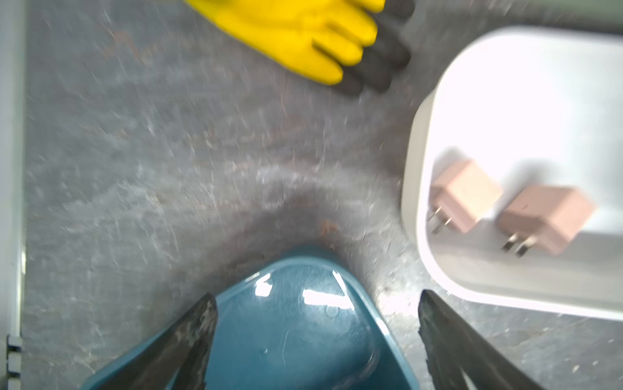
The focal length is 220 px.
Determine the axial distance between the fingertips and the pinkish-tan plug at x=466, y=192. Measure in centimeters. Number only.
9.6
The white tub at x=522, y=107 is the target. How far do I shift sideways and vertically to align? Measure in centimeters. Number only. Positive means right and up.
[+19.0, +6.1]
Align with the pinkish-tan plug at x=466, y=192: left or right?
right
For the pinkish-tan plug at x=466, y=192, give the up-or-down offset from the gripper's boresight in the wrist image. Measure in centimeters. Number only. Count up as positive.
+0.5
Distance from the jaw tips to the white tub at x=522, y=107 along the approach axis? Measure in centimeters. Number only.
14.5
